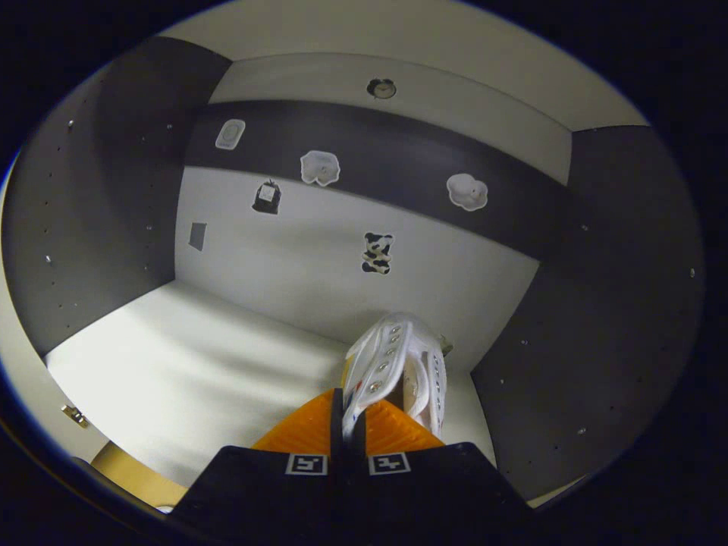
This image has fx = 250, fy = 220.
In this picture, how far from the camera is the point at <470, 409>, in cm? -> Approximately 23.6 cm
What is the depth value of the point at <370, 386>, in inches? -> Approximately 4.6 in
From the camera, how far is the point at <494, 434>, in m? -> Approximately 0.181 m
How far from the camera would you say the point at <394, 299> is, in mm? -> Approximately 284 mm
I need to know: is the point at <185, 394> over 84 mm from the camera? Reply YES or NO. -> YES
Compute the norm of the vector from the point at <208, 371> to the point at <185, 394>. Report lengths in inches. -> Approximately 1.7 in
